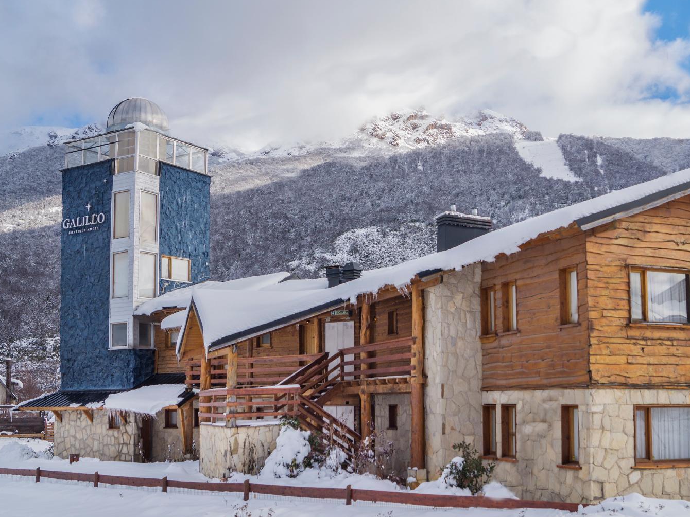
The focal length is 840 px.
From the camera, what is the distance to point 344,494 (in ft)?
52.2

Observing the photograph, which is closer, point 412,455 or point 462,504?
point 462,504

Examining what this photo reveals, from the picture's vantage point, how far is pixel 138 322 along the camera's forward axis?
36.0 meters

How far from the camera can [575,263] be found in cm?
1578

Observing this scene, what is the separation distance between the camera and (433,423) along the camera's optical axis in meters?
18.9

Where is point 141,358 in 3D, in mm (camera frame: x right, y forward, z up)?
(-8464, 35804, -4165)

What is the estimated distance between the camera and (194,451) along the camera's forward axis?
30926 millimetres

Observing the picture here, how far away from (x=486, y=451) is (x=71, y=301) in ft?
81.2

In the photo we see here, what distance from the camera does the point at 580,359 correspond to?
15.4 m

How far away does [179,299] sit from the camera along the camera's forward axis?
1352 inches

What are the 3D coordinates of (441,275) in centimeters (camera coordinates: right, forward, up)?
(217, 1895, -39)

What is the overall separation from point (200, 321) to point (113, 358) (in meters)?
11.8

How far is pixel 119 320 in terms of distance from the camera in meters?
36.2

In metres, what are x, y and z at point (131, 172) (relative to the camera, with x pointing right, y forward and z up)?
(-9.11, 36.60, 3.68)

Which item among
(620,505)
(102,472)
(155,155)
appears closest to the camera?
(620,505)

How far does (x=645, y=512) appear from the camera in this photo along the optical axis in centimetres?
1275

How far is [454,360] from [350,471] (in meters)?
4.14

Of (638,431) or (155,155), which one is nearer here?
(638,431)

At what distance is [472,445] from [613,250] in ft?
19.0

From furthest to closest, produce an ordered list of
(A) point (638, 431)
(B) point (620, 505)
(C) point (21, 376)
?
(C) point (21, 376) > (A) point (638, 431) > (B) point (620, 505)

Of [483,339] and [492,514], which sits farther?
[483,339]

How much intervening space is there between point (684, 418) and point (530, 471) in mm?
3180

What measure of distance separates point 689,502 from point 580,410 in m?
2.44
